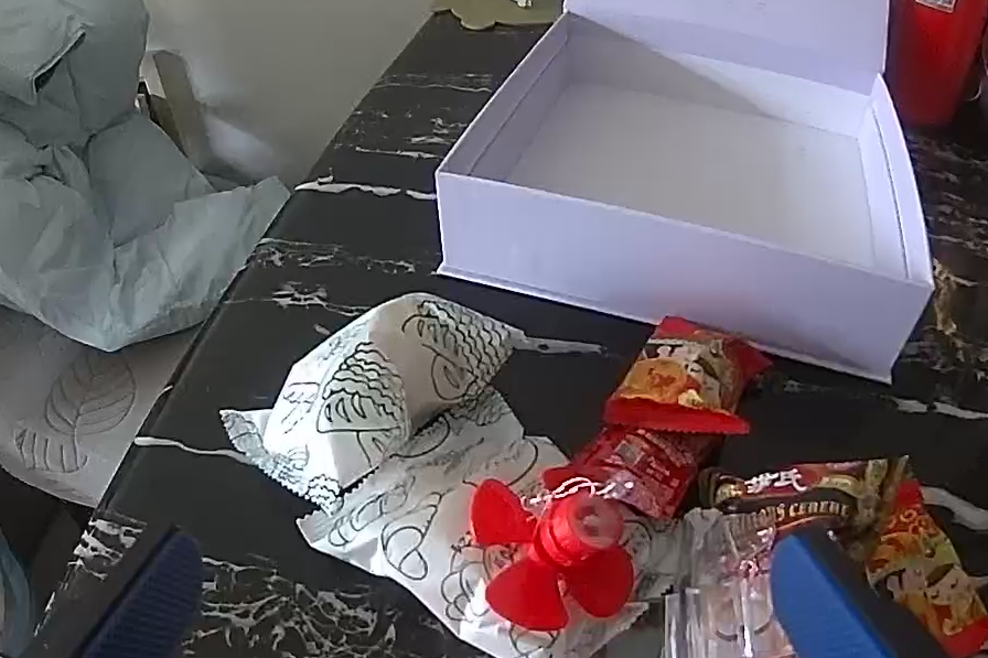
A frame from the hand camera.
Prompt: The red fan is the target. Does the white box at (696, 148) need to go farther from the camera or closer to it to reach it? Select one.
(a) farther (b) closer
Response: (b) closer

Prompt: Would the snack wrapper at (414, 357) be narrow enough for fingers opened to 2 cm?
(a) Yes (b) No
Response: (b) No

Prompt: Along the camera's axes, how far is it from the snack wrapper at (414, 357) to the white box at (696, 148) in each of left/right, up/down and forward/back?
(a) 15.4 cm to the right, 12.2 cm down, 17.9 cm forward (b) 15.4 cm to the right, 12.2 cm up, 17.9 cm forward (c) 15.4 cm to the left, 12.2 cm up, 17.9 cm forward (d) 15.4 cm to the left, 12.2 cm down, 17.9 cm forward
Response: (b) 15.4 cm to the right, 12.2 cm up, 17.9 cm forward

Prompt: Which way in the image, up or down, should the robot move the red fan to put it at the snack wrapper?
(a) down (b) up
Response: (b) up

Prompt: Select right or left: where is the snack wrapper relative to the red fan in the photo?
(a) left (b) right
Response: (a) left

